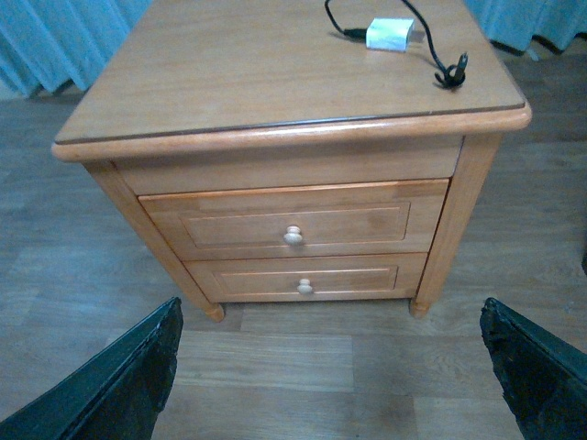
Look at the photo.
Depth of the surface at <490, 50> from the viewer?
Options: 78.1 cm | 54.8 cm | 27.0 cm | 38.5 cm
38.5 cm
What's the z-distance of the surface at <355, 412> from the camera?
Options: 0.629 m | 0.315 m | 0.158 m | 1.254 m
0.629 m
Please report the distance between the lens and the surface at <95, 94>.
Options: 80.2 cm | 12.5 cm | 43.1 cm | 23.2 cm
43.1 cm
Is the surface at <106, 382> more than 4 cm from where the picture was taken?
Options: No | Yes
Yes
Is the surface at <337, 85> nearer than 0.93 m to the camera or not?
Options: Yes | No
Yes
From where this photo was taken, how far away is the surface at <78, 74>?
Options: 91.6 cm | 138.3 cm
138.3 cm
